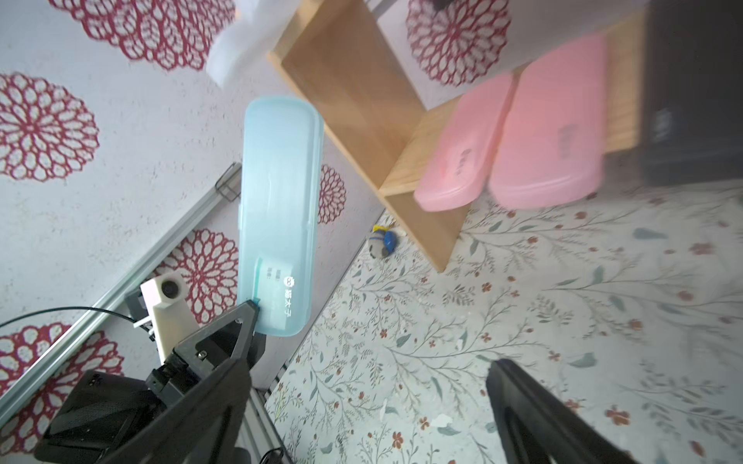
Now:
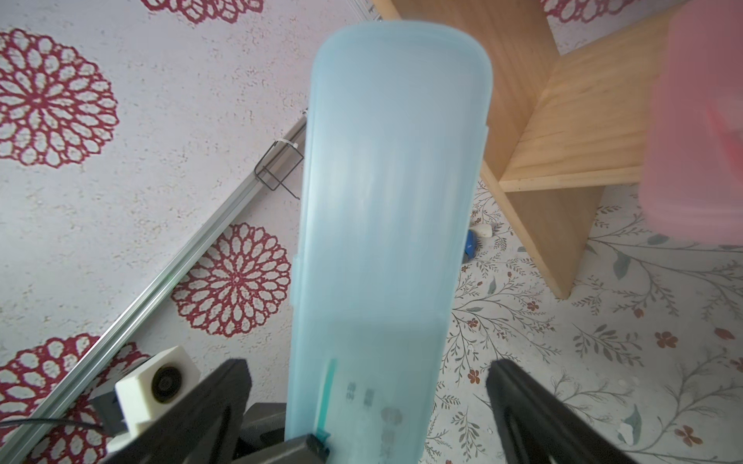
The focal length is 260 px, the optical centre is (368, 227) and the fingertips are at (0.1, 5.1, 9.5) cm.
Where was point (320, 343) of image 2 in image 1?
[253, 250]
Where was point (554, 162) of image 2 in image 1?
[404, 176]
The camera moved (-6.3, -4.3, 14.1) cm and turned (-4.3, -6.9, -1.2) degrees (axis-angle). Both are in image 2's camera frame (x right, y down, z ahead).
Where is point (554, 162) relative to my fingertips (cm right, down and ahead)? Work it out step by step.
In image 1: (404, 176)
Lens distortion: small
With the camera's turn undone = (404, 176) rotated by (4.3, 6.9, 1.2) degrees = (439, 155)
Parallax in x = 439 − 554 = -115 px
Pixels from centre = 439 − 368 = 71 px
Depth = (focal length × move right − pixels from centre × move ahead) / parallax = (260 × (-6.3) − 71 × 14.1) / (-115) = (-1638 − 1001.1) / (-115) = -2639.1 / (-115) = 22.9 cm
Right of the camera ≈ 16.4 cm
Down from the camera ≈ -5.4 cm
Offset = (right, down, depth) − fingertips = (16.4, -5.4, 22.9) − (0.1, 5.1, 9.5) = (16.3, -10.5, 13.4) cm
If I closed now, would that point be between the fingertips? no
